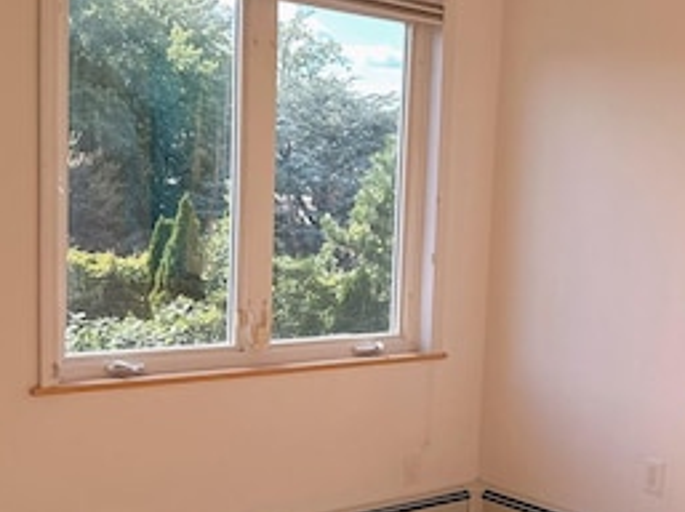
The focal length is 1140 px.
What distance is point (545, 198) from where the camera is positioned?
425 cm

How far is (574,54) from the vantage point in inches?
163

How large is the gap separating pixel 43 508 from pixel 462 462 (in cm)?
170

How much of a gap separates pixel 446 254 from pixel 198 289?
1.01m

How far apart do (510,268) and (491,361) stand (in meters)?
0.38

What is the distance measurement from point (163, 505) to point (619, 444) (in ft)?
5.19

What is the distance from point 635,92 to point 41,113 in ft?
6.33

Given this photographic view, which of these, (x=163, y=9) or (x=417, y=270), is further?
(x=417, y=270)

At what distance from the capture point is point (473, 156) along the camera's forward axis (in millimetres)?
4383

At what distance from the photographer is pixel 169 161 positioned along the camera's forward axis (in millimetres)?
3711

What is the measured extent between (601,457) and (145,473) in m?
1.60

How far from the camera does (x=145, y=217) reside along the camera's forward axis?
367cm

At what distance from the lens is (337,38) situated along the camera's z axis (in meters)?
4.05

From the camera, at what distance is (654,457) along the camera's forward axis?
12.6 ft

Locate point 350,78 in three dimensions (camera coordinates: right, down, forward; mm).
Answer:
(38, -617, 4104)

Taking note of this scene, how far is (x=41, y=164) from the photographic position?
338 cm

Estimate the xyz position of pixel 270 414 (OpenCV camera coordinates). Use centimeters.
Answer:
(-24, 54, 391)

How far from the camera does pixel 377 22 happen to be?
4.15 meters

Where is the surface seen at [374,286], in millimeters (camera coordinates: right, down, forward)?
(125, 116, 4279)

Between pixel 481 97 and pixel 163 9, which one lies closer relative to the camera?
pixel 163 9
